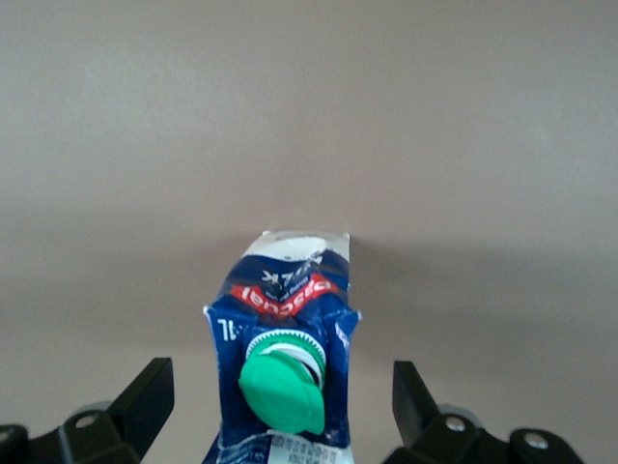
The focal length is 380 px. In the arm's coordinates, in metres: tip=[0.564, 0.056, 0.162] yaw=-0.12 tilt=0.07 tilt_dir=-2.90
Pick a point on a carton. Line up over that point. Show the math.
Carton: at (285, 309)
Going straight down, the gripper lands at: (286, 369)
Offset right in the image ≈ 0.000 m
Offset up in the image ≈ 0.027 m
Image right, in the arm's axes = (cos(yaw), sin(yaw)) = (cos(-0.12), sin(-0.12)) = (0.993, -0.120)
Image up, in the arm's axes = (-sin(yaw), cos(yaw)) = (0.120, 0.993)
Move = offset right * image right + offset up * image up = 0.000 * (0.993, -0.120) + 0.027 * (0.120, 0.993) = (0.003, 0.027) m
Target = tip + move = (0.564, 0.056) + (0.003, 0.027) = (0.567, 0.083) m
Distance to move = sqrt(0.003^2 + 0.027^2) = 0.027 m
Lined up to begin with (within 0.02 m)? 0.027 >= 0.02, so no
